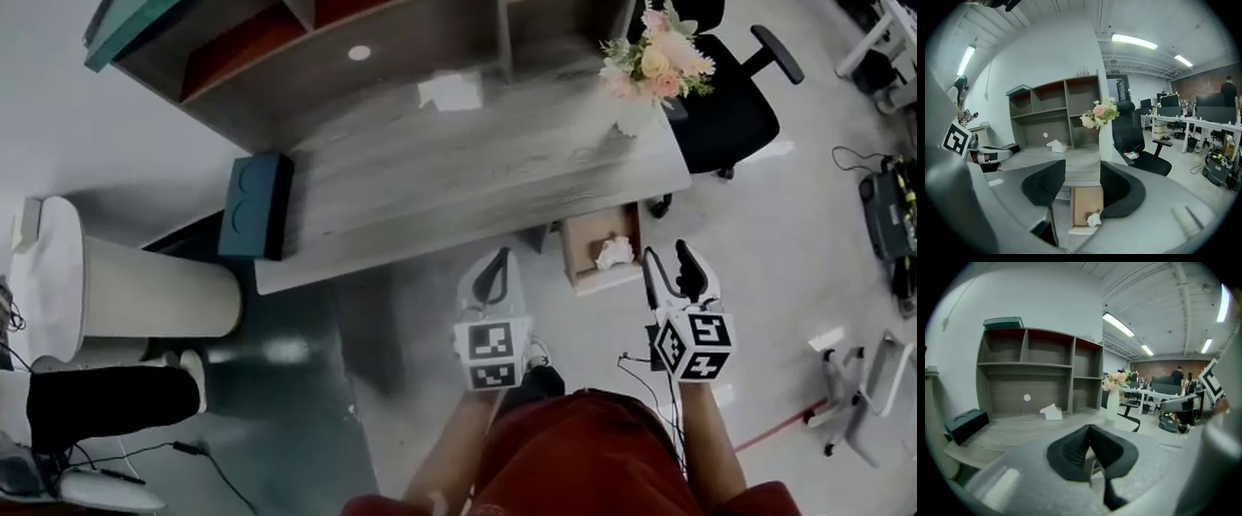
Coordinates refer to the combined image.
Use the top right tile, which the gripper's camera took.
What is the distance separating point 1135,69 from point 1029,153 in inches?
163.03

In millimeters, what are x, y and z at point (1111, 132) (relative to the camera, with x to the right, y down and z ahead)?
(139, 42, 356)

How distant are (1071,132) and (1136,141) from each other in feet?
2.704

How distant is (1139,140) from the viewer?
31.95 inches

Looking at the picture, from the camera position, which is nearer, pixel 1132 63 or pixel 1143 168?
pixel 1143 168

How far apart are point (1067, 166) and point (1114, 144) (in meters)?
0.669

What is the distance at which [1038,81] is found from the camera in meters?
0.626

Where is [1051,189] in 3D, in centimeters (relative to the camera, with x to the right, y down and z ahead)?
(-3.4, 7.0, 6.1)

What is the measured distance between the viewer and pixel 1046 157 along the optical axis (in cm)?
48.5

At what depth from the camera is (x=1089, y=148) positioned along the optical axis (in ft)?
1.905

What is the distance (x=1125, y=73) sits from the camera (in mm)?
2661

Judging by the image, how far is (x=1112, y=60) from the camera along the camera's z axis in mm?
1717

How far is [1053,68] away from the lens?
597 millimetres

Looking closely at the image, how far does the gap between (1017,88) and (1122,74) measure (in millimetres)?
3714

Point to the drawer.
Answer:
(1086, 198)

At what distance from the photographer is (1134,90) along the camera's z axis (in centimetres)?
269.9

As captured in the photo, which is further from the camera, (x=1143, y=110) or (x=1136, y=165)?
(x=1143, y=110)

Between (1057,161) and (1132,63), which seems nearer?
(1057,161)
